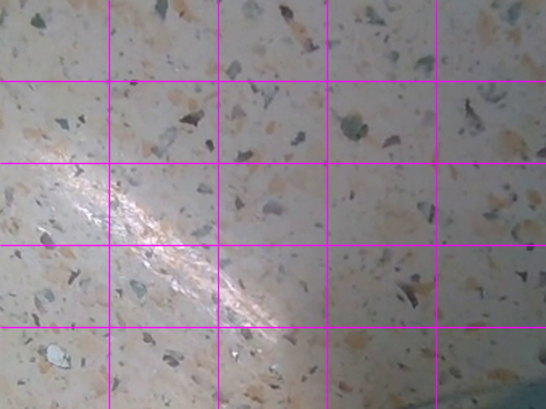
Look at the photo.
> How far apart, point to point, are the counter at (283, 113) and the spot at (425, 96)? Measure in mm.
about 19 millimetres
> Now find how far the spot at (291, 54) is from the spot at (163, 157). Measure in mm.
about 24 millimetres
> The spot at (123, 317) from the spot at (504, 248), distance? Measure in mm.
about 59 millimetres
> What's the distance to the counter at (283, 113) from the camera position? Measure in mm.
about 88 millimetres
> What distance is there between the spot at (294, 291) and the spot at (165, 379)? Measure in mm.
about 27 millimetres
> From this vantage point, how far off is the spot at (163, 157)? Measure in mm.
about 94 millimetres
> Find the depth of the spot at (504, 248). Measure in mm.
about 83 millimetres
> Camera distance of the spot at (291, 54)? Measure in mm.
about 86 millimetres
